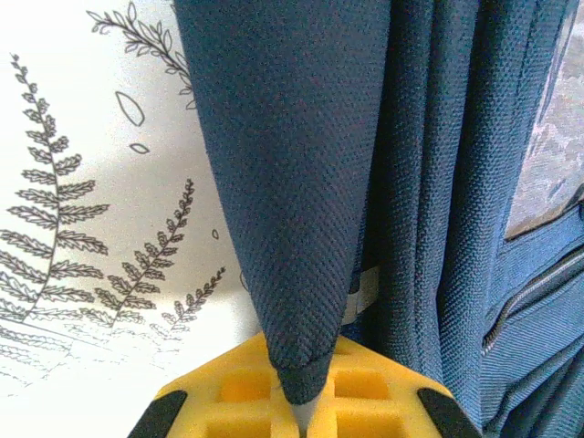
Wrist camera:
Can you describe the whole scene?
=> A yellow gripper at the bottom of the view pinches a piece of dark blue woven fabric. More folds of similar blue fabric, including a part with a zipper, fill the right side. On the left is a pale surface printed with dark outlines of fern-like leaves.
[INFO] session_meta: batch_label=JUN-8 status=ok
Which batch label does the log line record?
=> The log line records the batch label JUN-8.
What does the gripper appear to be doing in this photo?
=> Gripping dark blue fabric
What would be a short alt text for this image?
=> Yellow gripper holding navy fabric beside leaf-print surface
Give the fingertip-relative position of the navy strap at <283, 182>, gripper frame. (in mm) Just the number. Positive means right and down and forward.
=> -4, -51, -11
